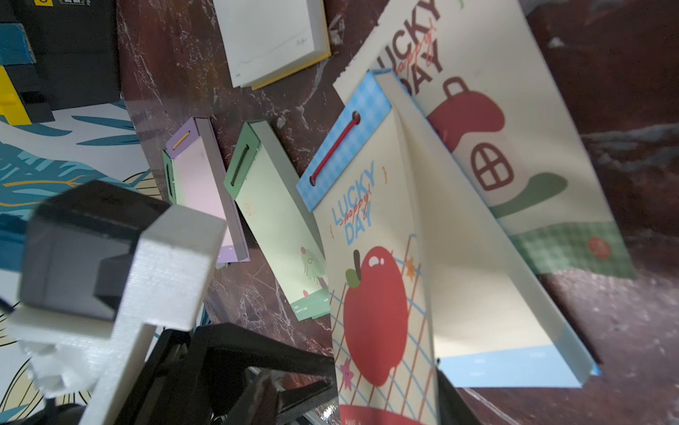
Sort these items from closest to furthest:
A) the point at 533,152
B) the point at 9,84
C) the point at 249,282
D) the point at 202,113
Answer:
the point at 533,152 → the point at 202,113 → the point at 249,282 → the point at 9,84

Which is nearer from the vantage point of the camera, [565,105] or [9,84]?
[565,105]

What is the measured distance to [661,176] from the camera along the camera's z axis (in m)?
0.09

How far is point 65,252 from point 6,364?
67.5 cm

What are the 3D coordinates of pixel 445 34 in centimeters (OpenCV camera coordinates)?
(4.2, -6.6, 11.5)

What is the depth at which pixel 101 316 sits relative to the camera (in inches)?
3.36

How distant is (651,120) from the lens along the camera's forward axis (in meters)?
0.08

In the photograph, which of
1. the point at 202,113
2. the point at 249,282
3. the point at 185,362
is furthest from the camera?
the point at 249,282

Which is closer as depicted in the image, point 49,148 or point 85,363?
point 85,363

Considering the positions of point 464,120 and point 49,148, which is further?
point 49,148

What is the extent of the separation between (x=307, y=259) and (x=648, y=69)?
0.642ft

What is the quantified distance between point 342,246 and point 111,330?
0.10 m

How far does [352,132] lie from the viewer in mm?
143

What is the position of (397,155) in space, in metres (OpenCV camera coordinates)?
(0.024, -0.021, 0.117)

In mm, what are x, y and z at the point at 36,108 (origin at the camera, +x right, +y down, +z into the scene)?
(-472, -151, 471)

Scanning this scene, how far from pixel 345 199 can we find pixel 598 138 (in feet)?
0.34

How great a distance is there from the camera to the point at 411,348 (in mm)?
95

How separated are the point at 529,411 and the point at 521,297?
0.07m

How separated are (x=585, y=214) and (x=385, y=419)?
0.10 m

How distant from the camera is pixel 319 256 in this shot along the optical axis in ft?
0.68

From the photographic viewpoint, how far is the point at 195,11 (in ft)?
0.84

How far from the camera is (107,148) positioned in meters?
0.59

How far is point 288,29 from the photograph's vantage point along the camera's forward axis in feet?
0.53
